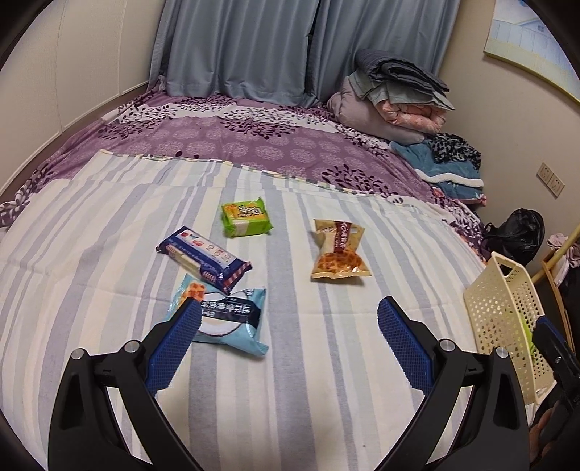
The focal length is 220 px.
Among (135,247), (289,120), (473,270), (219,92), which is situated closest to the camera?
(135,247)

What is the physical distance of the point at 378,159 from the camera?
0.896m

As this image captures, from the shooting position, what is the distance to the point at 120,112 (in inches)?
28.15

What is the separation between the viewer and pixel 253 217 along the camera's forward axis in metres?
0.330

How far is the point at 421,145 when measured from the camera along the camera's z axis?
41.23 inches

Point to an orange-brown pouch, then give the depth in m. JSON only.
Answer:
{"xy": [337, 250], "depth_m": 0.293}

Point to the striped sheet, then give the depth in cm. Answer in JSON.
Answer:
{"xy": [319, 391], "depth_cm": 18.8}

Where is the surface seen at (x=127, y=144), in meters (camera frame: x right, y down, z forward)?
(-0.555, -0.321, 0.574)

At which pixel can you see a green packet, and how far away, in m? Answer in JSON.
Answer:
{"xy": [247, 217], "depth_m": 0.327}

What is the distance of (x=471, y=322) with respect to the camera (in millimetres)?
278

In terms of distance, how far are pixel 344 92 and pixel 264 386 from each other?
143.8 cm

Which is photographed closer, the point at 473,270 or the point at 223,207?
the point at 223,207

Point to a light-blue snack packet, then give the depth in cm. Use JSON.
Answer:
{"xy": [232, 317], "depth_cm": 20.0}

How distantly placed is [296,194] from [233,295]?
30.0 centimetres

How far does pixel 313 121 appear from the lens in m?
1.065

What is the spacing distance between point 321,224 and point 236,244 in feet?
0.427

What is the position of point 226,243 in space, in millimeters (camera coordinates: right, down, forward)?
(-87, 8, 313)

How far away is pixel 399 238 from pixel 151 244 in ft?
1.473

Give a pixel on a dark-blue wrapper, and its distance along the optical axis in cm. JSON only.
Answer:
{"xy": [203, 259], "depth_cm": 25.4}

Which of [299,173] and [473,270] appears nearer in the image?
[473,270]

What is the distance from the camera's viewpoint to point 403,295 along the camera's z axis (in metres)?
0.302

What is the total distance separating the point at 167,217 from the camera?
1.071ft
